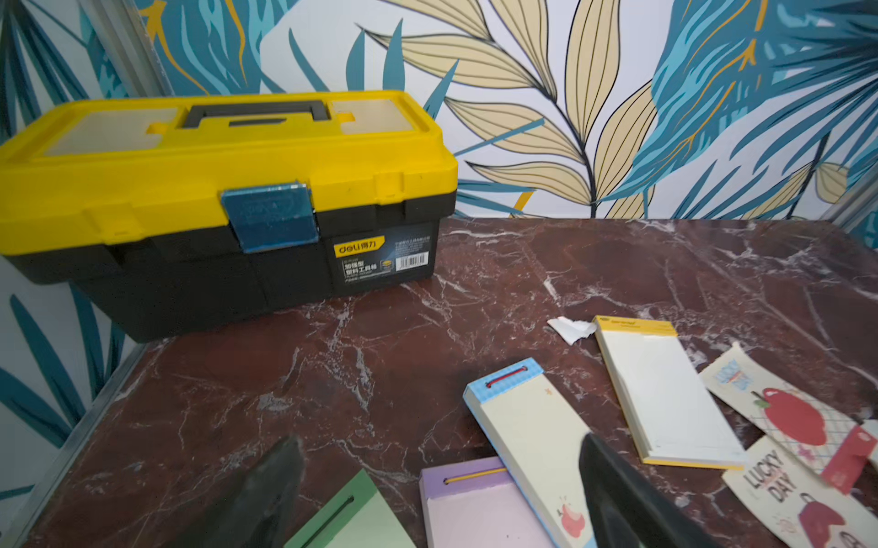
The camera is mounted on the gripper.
### Tell me the along-axis distance from the gripper's tips to the thin apple-printed cover page located at <794, 421>. (in millimeters) Format: JSON
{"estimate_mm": 147}

### Tell me the along-axis distance from the gripper's tips to the small torn white scrap located at <574, 329>. (in millimeters) Format: JSON
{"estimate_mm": 242}

### I need to line up with the thin apple-printed cover page located at <794, 421>. How far sideways in millimeters? Format: JSON Use signs: + is right.
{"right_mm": 355}

### Does aligning the hand with the small torn white scrap located at <574, 329> involve moving right? Format: JSON
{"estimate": true}

